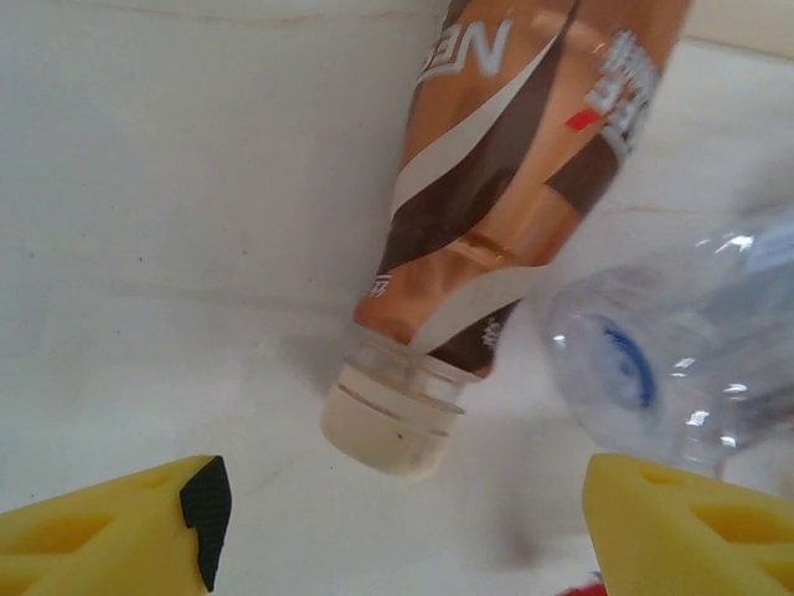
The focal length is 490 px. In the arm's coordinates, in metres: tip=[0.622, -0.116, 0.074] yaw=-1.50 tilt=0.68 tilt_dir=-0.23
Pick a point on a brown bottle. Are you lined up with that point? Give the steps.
Brown bottle: at (521, 186)
Where the gripper would land if lowered straight down: (391, 468)
Error right in the image ≈ 0.025 m
Error up in the image ≈ 0.059 m
Image right, in the arm's axes = (cos(yaw), sin(yaw)) = (cos(-1.50), sin(-1.50)) = (0.071, -0.997)
Image up, in the arm's axes = (-sin(yaw), cos(yaw)) = (0.997, 0.071)
Move = error right × image right + error up × image up = 0.025 × (0.071, -0.997) + 0.059 × (0.997, 0.071) = (0.061, -0.021) m
Goal = tip + move = (0.622, -0.116) + (0.061, -0.021) = (0.683, -0.137) m
Length of the move = √(0.061² + (-0.021)²) = 0.065 m
Lined up (within 0.02 m)? 0.065 ≥ 0.02, so no
